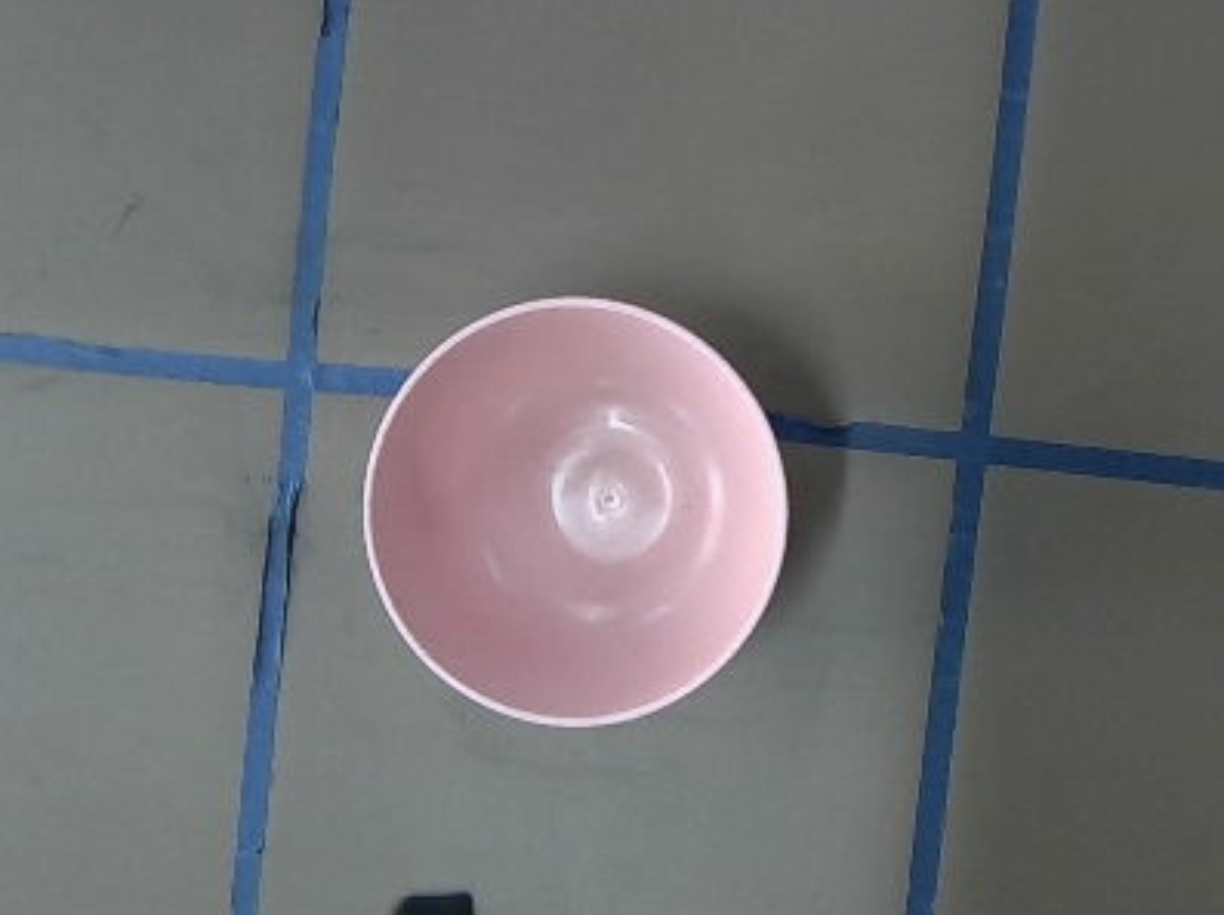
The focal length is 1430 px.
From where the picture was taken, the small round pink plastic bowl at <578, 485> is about 497 millimetres away.
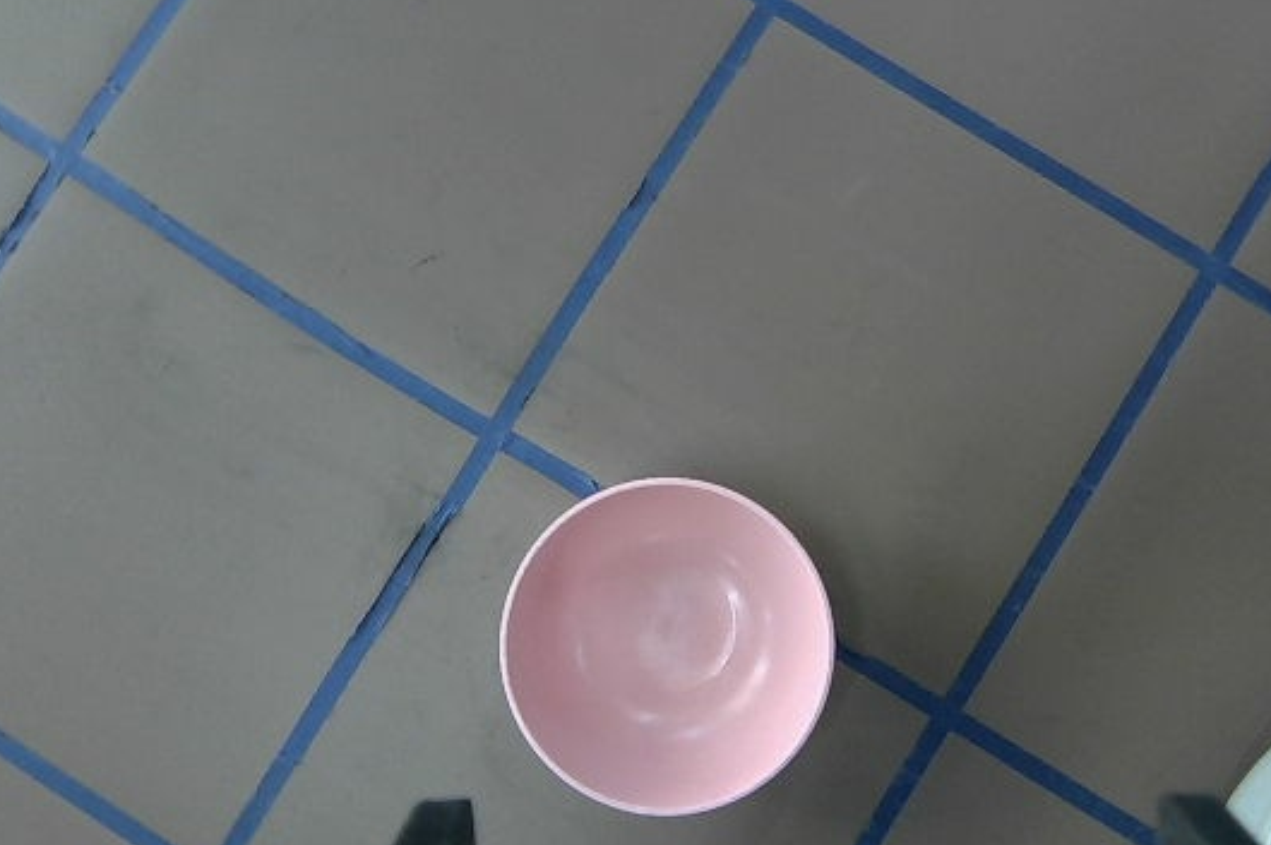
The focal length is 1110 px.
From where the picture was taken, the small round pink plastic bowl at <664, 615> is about 498 millimetres away.
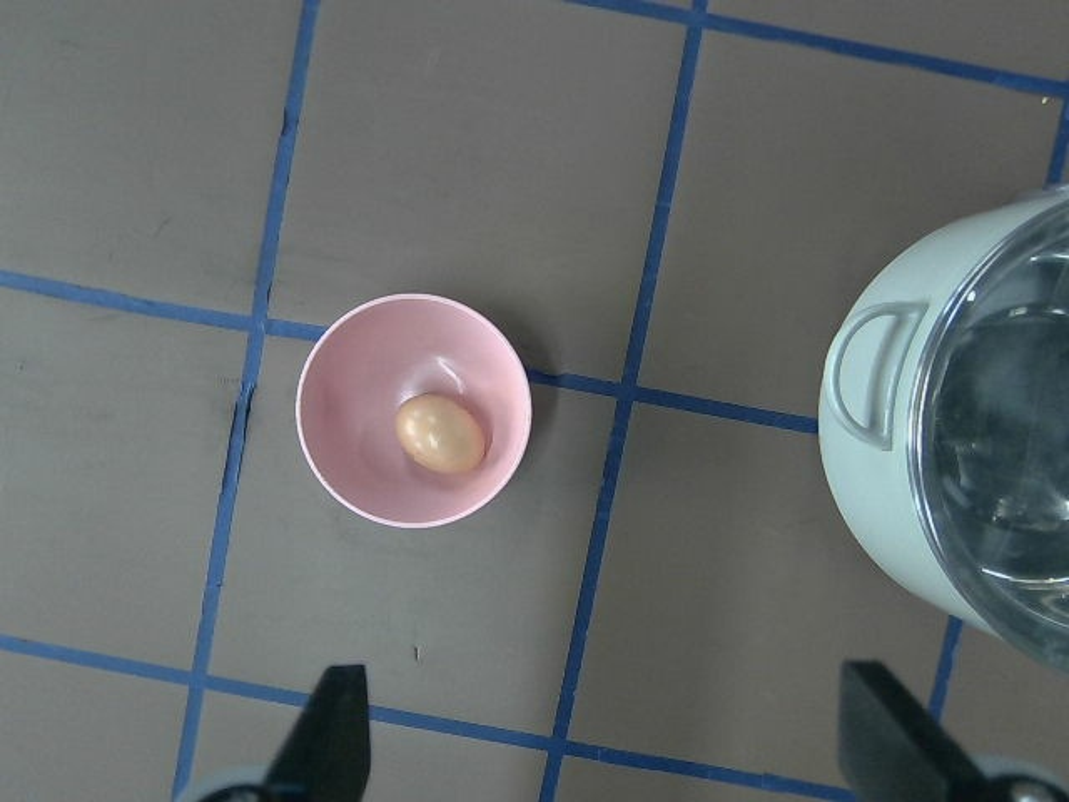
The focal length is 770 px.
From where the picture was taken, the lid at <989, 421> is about 454 millimetres away.
